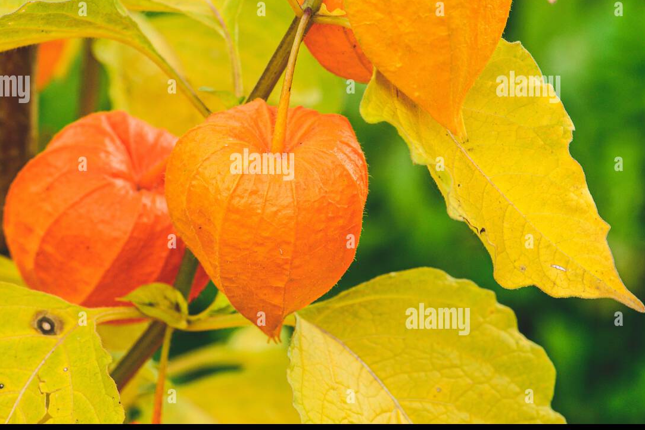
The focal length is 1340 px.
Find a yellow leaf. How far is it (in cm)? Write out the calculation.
Position in the image: (514, 177)
Edge pixels: (379, 75), (639, 309)
Apparent span = √((639 − 379)² + (309 − 75)²) = 350 px
True span ≈ 7.9 cm
Distance = focal length × true span / apparent span = 1340 × 7.9 / 350 = 30.2 cm
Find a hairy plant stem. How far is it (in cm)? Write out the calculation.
Position in the image: (287, 86)
Edge pixels: (274, 151), (306, 7)
Apparent span = √((306 − 274)² + (151 − 7)²) = 148 px
True span ≈ 3.3 cm
Distance = focal length × true span / apparent span = 1340 × 3.3 / 148 = 29.9 cm
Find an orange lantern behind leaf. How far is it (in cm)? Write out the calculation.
Position in the image: (96, 212)
Edge pixels: (74, 302), (119, 111)
Apparent span = √((119 − 74)² + (302 − 111)²) = 196 px
True span ≈ 5.1 cm
Distance = focal length × true span / apparent span = 1340 × 5.1 / 196 = 34.9 cm
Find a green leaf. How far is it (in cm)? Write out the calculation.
Position in the image: (418, 361)
Edge pixels: (290, 347), (553, 368)
Apparent span = √((553 − 290)² + (368 − 347)²) = 264 px
True span ≈ 6.9 cm
Distance = focal length × true span / apparent span = 1340 × 6.9 / 264 = 35.0 cm
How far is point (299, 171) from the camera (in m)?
0.290
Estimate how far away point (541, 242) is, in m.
0.301
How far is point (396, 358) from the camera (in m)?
0.348
